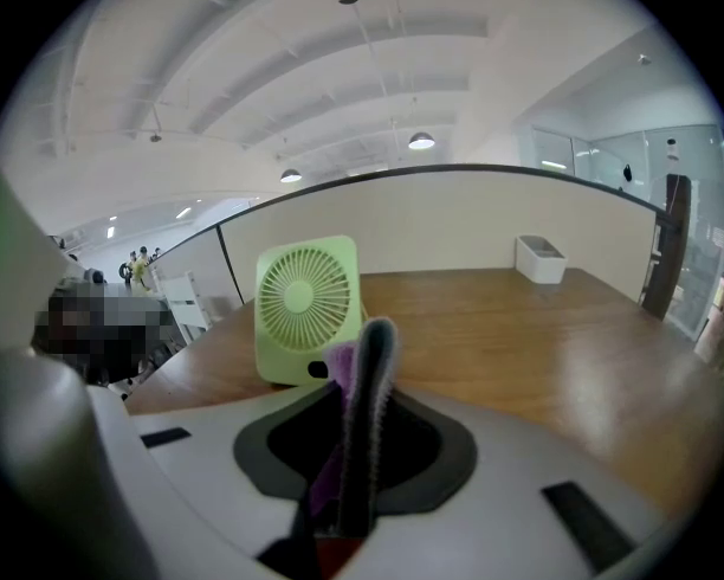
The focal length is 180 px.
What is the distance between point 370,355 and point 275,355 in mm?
144

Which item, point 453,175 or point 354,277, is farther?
point 453,175

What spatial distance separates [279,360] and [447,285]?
1.144 ft

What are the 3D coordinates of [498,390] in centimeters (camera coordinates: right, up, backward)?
(13.6, -9.9, -13.7)

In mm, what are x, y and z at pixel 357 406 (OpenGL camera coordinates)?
(-2, -57, -78)

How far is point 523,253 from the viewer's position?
0.35 m

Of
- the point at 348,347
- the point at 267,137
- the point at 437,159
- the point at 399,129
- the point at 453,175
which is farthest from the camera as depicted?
the point at 437,159

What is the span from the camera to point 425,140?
104.19 inches

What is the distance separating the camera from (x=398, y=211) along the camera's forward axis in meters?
0.43

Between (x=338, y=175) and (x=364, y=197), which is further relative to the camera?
(x=338, y=175)

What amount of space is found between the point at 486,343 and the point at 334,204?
1.545ft

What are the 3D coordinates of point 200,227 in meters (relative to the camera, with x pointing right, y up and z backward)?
(-4.185, 1.637, -3.567)

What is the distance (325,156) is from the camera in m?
4.48

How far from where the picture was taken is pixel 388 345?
0.10m

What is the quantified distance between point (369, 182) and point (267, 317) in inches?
15.94

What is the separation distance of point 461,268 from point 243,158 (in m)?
5.21

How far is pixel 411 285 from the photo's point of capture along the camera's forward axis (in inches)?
15.68

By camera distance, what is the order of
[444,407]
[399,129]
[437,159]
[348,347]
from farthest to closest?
[437,159] → [399,129] → [348,347] → [444,407]

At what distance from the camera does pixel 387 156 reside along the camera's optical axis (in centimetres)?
465.0

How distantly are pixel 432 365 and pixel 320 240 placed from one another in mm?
191

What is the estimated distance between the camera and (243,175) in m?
3.38

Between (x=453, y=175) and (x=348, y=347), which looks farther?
(x=453, y=175)

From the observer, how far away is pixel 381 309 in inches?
12.60
